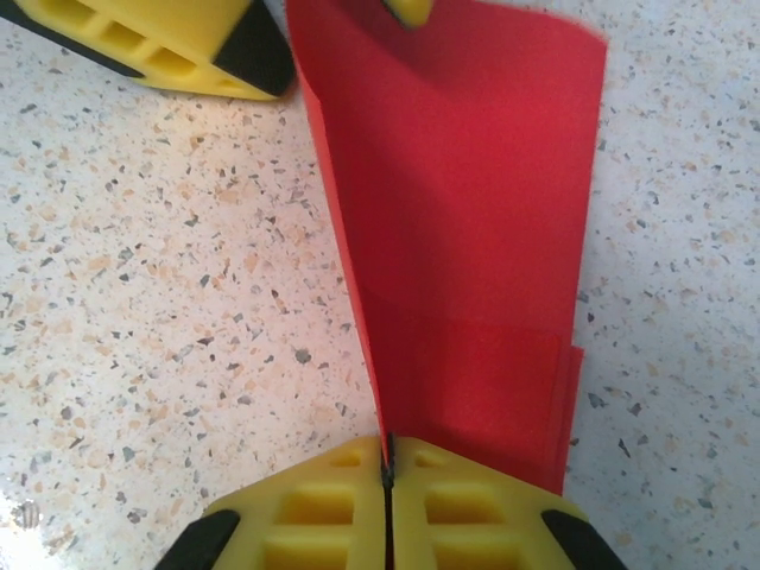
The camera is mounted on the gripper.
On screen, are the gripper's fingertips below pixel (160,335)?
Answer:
yes
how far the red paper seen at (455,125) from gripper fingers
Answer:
approx. 0.093 m
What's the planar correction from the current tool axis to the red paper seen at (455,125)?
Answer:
0.019 m to the right, 0.056 m up
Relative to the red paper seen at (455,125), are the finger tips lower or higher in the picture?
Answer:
lower
